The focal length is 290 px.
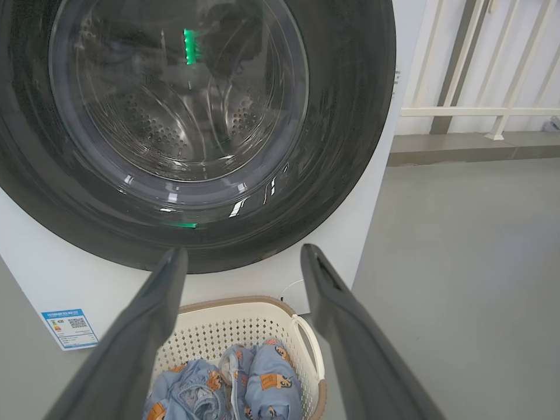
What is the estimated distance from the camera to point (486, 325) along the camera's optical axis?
0.638 metres

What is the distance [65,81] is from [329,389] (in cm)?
59.4

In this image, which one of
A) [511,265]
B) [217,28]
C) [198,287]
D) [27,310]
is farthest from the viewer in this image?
[511,265]

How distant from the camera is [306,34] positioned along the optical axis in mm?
306

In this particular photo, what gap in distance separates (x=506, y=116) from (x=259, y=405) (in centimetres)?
167.8

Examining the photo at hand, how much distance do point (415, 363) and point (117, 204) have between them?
57.8cm

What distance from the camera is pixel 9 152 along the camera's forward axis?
281 mm

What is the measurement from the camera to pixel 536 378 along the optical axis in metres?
0.540

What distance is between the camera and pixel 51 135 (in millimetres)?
301

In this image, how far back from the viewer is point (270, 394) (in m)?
0.391

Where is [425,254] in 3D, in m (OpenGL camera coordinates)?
(0.400, -0.124, -0.831)

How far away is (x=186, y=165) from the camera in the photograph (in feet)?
1.354

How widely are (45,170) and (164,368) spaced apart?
14.93 inches

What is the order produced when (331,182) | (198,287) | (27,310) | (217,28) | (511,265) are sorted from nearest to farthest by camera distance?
(217,28)
(331,182)
(198,287)
(27,310)
(511,265)

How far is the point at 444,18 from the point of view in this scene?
120.7cm

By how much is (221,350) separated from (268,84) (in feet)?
1.519

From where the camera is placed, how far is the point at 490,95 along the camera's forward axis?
4.632 feet

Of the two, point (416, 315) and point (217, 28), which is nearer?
point (217, 28)

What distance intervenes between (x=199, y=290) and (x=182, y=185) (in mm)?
196

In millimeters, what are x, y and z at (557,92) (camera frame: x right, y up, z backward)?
(1382, 586, -1468)

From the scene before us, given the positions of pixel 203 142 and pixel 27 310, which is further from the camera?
pixel 27 310

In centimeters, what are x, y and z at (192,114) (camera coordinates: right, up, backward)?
(-12.0, 13.2, -38.4)

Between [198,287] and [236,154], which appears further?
[198,287]
